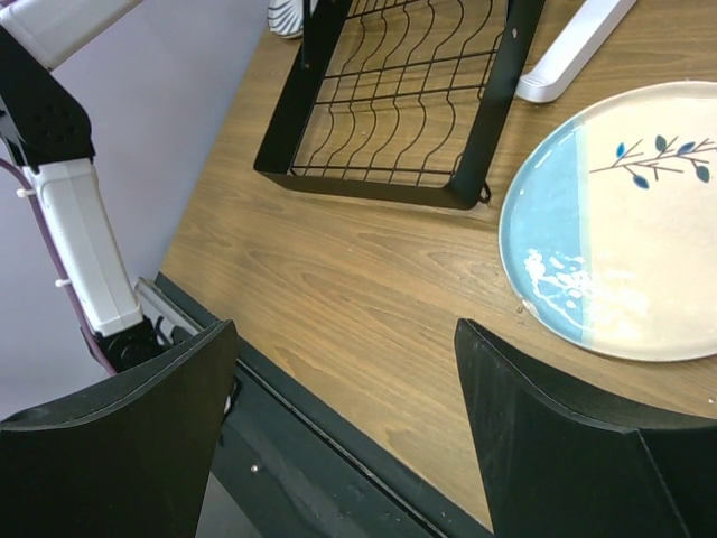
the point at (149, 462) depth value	8.7 centimeters
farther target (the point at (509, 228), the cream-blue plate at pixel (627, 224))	the point at (509, 228)
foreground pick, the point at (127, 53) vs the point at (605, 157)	the point at (605, 157)
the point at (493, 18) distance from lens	44.1 centimeters
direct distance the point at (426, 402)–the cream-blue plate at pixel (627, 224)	21.9 centimeters
